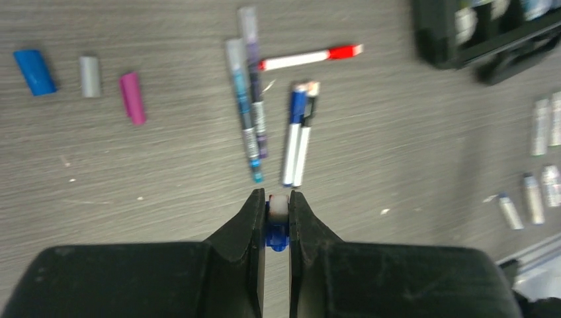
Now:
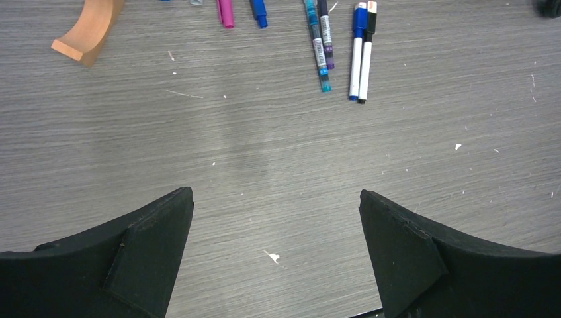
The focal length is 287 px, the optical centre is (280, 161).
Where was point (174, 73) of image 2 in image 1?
[72, 180]
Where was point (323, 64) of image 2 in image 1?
[255, 156]
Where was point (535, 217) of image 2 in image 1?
hidden
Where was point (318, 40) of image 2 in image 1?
[250, 130]
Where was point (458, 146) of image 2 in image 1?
[384, 211]
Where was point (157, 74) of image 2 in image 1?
[49, 184]
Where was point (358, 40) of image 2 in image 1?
[295, 126]
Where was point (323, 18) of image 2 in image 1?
[255, 105]
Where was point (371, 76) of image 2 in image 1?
[307, 157]
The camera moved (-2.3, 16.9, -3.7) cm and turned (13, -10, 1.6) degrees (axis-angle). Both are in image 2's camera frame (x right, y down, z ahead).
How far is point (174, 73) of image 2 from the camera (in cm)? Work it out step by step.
In image 1: (72, 180)
Lens distortion: small
Without the rotation = (72, 180) rotated by (-13, 10, -1.6) degrees = (135, 247)
Parallax in y = 247 - 73 = 174 px
Pixels from centre = 247 - 161 = 86 px
Depth = (focal length · move down - pixels from centre · move ahead) / parallax = (287 · 16.9 - 86 · (-3.7)) / 174 = (4850.3 - (-318.2)) / 174 = 5168.5 / 174 = 29.7 cm
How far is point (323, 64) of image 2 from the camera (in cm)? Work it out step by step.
In image 1: (255, 156)
Lens distortion: small
Without the rotation = (255, 156) rotated by (-13, 10, -1.6) degrees = (306, 222)
Parallax in y = 222 - 64 = 158 px
Pixels from centre = 222 - 161 = 61 px
Depth = (focal length · move down - pixels from centre · move ahead) / parallax = (287 · 16.9 - 61 · (-3.7)) / 158 = (4850.3 - (-225.7)) / 158 = 5076 / 158 = 32.1 cm
